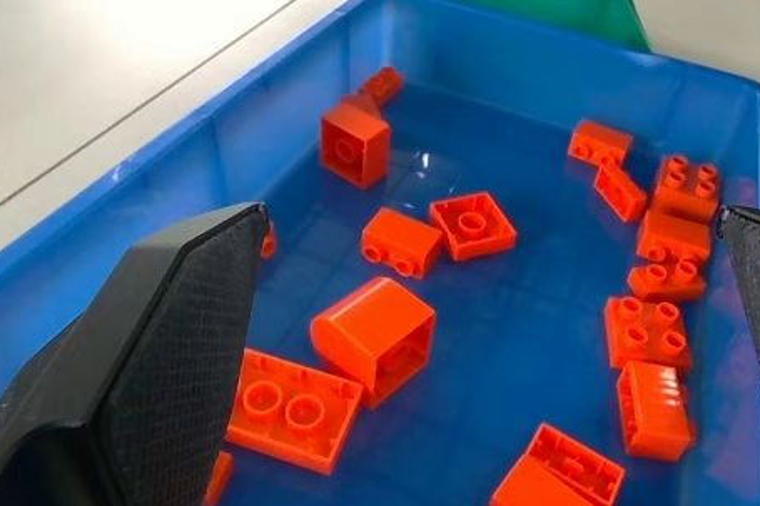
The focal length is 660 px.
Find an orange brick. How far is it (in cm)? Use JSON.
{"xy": [373, 336], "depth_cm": 21.4}
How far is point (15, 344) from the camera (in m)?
0.191
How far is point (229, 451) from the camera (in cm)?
20.5
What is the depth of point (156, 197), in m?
0.233
